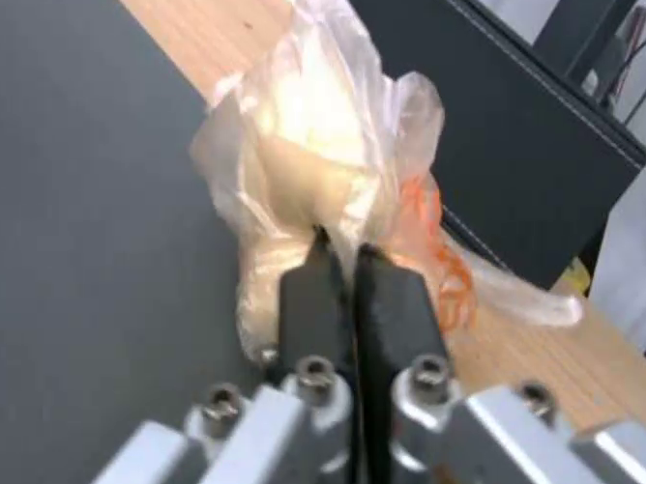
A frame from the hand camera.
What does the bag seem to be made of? Thin translucent plastic
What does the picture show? A gripper with black fingertips is at a translucent plastic bag with orange-red markings, above a wood-look surface with dark flat areas around it.
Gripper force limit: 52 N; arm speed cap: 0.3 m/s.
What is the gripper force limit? The gripper force limit is 52 N.
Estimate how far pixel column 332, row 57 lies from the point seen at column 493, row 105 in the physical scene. roughly 18.4 centimeters
